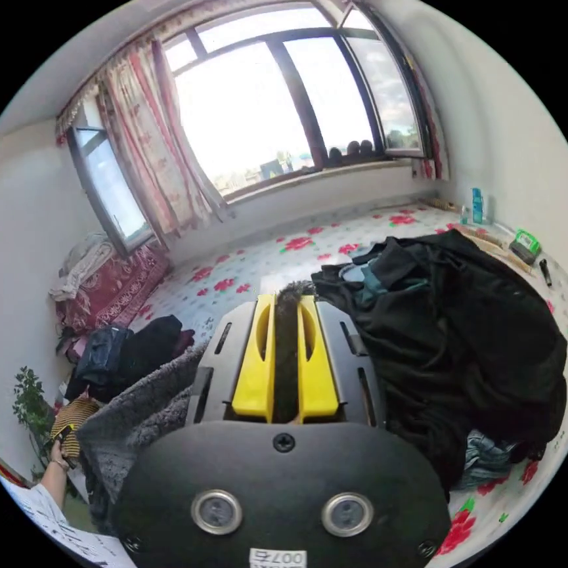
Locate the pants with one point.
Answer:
(138,406)

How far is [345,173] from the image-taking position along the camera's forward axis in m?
1.613

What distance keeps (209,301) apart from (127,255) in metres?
1.222

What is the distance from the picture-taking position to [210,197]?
5.304ft

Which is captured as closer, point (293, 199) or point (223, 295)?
point (223, 295)

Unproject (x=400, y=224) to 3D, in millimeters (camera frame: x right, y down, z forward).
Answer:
(972, -504, 1336)

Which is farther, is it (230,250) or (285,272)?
(230,250)

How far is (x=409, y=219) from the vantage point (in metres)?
1.372

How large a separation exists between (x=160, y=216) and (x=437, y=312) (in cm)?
228.4

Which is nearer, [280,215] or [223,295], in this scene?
[223,295]

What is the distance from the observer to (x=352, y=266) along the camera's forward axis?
0.960m

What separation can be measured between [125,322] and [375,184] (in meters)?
2.808

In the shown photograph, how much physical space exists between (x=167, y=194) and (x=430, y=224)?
2442mm

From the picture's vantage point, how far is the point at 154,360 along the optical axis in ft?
2.285

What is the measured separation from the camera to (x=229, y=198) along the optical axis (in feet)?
5.836

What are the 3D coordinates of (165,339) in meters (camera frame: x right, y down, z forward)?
(-0.587, 0.267, 0.768)

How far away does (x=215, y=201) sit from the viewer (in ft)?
5.419

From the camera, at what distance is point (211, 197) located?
63.79 inches
